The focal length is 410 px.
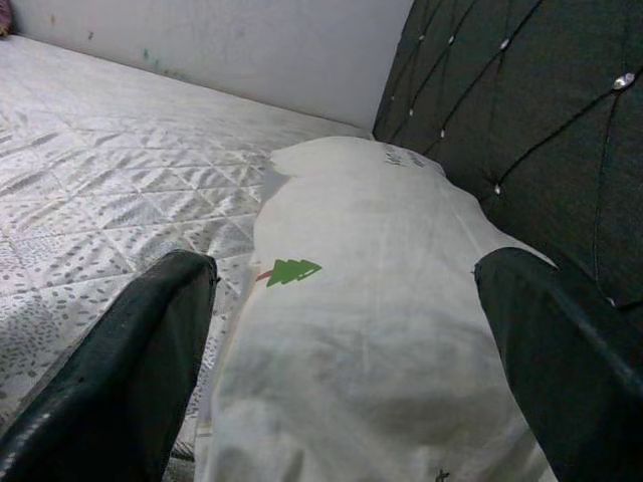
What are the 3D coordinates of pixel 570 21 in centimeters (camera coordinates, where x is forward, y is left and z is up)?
(50.1, -30.2, 26.1)

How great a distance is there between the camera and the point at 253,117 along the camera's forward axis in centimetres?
123.9

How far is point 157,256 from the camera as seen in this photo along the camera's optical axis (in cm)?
52.3

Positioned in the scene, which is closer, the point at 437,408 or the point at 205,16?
the point at 437,408

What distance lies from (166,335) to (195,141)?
0.93 metres

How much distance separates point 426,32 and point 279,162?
2.234 feet

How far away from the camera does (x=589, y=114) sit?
1.412 feet

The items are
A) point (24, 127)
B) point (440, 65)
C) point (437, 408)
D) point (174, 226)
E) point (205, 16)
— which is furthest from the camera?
point (205, 16)

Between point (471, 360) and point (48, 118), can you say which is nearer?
point (471, 360)

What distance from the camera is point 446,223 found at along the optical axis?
40.8 centimetres

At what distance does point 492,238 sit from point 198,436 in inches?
12.66

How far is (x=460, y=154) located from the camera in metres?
0.71

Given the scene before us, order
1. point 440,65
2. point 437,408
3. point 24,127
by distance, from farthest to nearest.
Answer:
point 440,65
point 24,127
point 437,408

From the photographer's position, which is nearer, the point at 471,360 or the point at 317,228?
the point at 471,360

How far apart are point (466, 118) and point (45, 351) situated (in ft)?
2.25

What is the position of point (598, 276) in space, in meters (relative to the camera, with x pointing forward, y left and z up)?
(0.371, -0.250, -0.038)

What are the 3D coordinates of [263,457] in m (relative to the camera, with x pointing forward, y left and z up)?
(0.296, 0.043, -0.162)

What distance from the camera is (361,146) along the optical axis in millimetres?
617

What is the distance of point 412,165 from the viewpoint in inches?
22.02

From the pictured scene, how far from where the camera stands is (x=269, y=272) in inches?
14.13

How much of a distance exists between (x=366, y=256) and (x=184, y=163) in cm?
56.8

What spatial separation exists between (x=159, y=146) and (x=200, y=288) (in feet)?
2.76

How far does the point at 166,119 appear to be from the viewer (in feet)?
3.29
